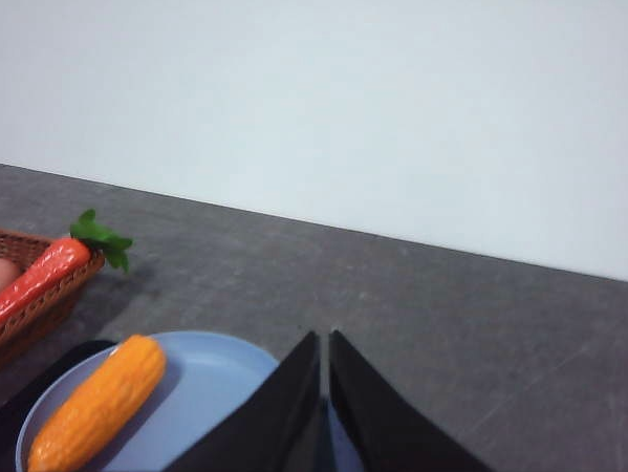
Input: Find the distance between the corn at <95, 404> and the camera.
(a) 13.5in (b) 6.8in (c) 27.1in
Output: a
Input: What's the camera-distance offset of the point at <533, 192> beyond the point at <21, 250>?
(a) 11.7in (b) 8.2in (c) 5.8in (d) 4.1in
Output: c
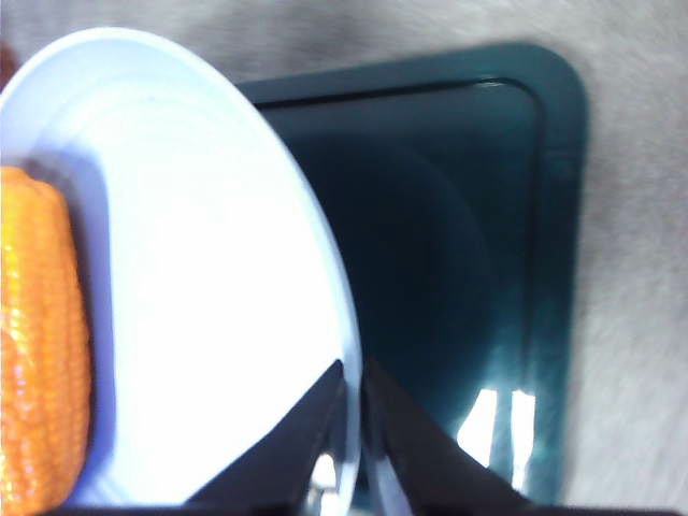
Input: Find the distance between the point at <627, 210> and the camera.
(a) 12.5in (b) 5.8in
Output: b
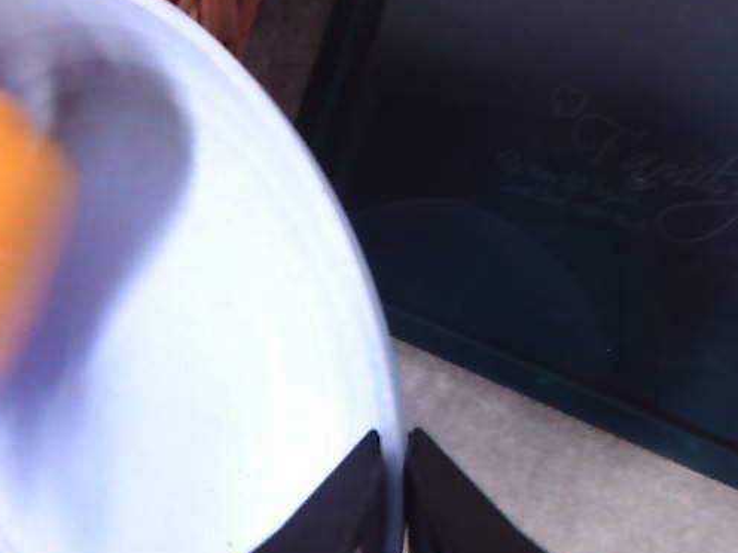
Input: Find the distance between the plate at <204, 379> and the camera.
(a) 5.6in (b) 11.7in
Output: a
